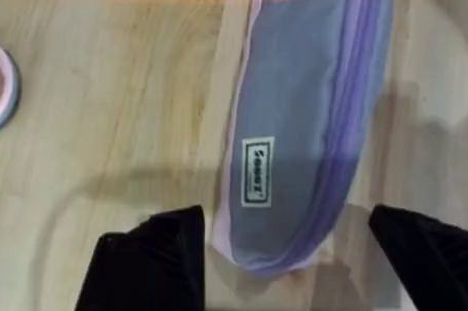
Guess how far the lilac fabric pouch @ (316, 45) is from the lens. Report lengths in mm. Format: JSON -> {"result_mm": 192}
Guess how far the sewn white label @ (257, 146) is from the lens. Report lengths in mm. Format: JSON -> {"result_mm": 218}
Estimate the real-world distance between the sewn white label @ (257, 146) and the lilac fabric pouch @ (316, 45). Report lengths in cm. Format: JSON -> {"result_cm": 6.1}
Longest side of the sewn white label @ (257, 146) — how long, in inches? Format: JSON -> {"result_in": 1.6}
